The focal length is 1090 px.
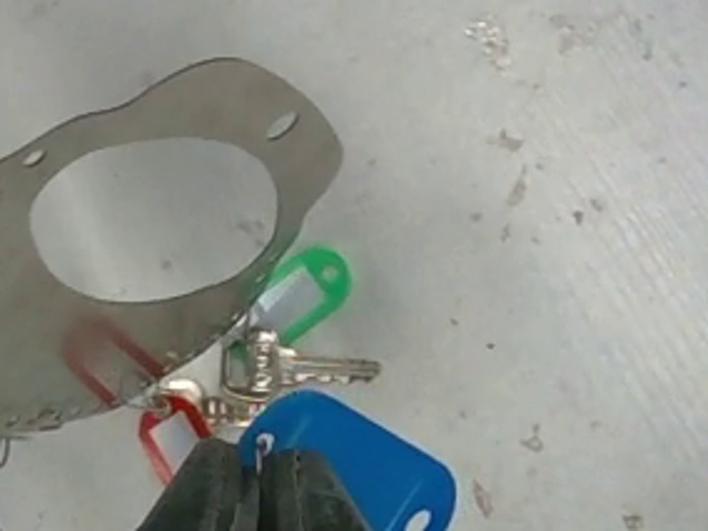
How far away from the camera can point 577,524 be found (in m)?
0.327

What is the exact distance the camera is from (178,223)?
14.79 inches

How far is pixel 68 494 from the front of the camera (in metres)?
0.366

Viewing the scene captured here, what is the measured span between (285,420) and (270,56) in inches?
9.62

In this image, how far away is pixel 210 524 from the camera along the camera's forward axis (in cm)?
11.0

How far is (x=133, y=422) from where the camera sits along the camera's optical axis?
1.199ft

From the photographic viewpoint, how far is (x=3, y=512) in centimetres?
37.0

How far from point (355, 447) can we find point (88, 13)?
28.7 cm

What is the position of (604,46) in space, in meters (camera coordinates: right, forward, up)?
(0.079, 0.355, 0.069)

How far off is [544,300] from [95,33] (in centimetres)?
19.0

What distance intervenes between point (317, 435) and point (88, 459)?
0.756ft

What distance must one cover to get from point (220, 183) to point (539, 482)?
14.6cm

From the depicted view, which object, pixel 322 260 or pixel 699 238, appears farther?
pixel 322 260

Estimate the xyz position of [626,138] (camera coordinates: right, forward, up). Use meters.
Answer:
(0.084, 0.347, 0.039)

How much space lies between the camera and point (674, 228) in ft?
1.112

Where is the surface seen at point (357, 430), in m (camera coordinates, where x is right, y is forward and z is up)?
(0.000, 0.160, -0.025)

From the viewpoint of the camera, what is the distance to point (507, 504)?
0.332 m

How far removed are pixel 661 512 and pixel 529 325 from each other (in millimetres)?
68

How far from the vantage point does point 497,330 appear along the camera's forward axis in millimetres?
344

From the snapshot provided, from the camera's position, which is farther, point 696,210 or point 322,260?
point 322,260
